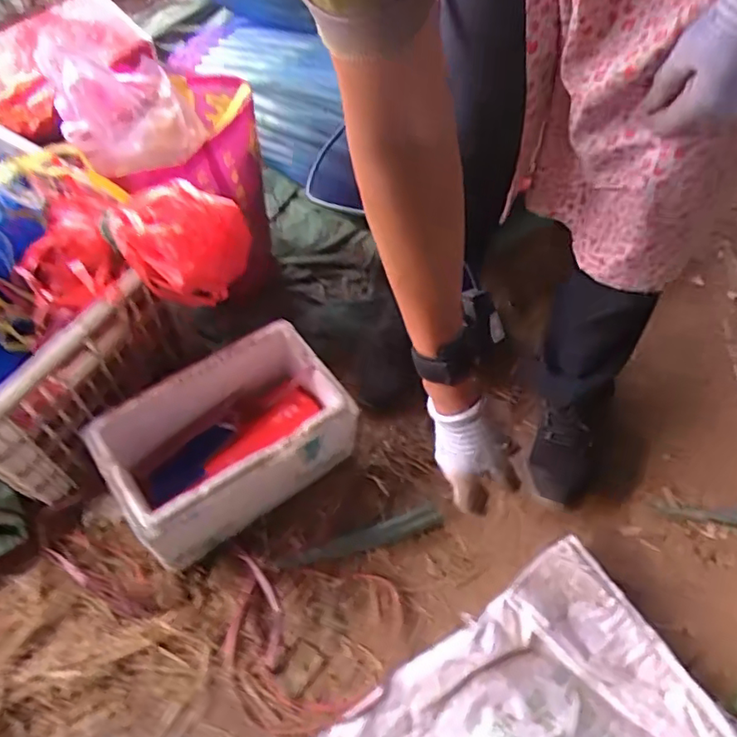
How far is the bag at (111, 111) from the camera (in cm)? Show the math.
Edge pixels: (57, 27), (167, 166)
Physical size ~ 22.7 cm
Apparent size = sqrt((167 - 57)**2 + (166 - 27)**2) = 177 px
Focal length ~ 600 px
Distance from the camera = focal length * physical size / apparent size = 600 * 22.7 / 177 = 76.9 cm
